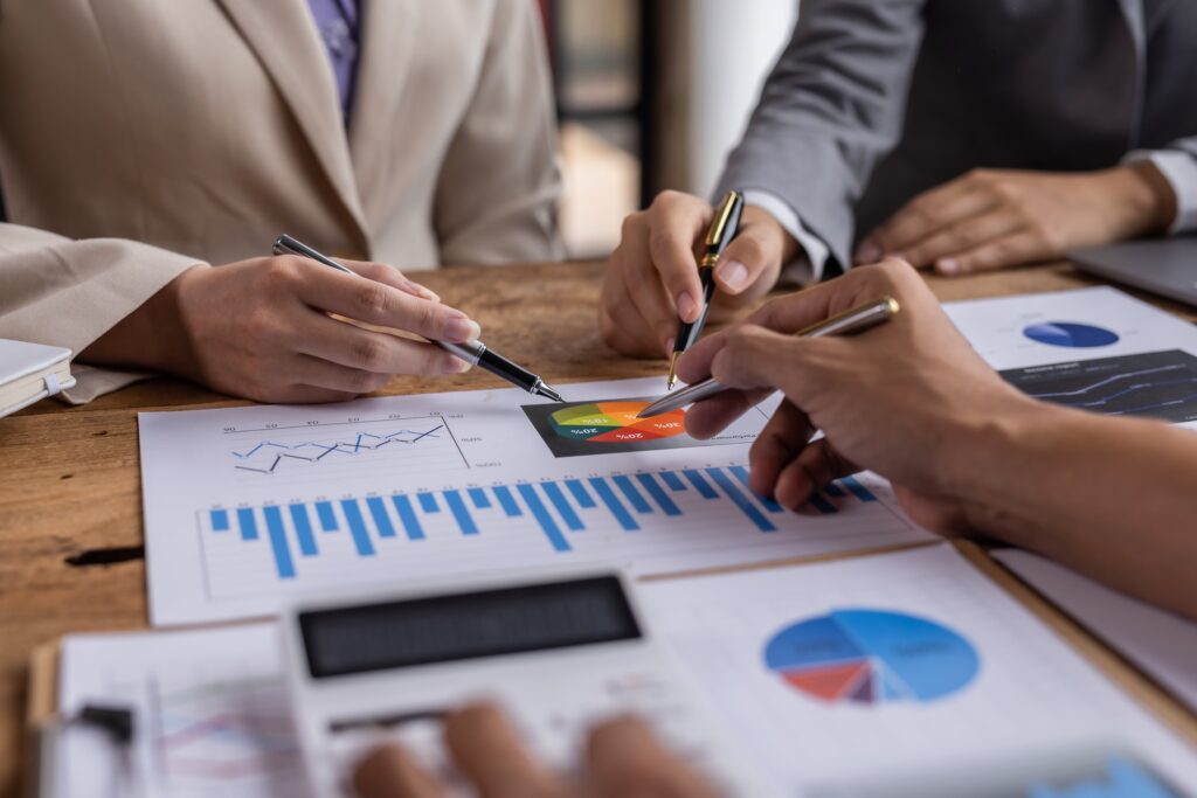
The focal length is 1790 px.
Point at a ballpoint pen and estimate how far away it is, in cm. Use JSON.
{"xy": [459, 351], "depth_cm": 73.1}
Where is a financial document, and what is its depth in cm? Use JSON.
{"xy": [462, 493], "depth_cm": 64.0}
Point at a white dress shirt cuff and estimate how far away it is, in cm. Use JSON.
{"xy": [801, 235], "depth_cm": 90.3}
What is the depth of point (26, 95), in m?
0.943
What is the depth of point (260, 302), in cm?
73.0
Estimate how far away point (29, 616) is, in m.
0.565
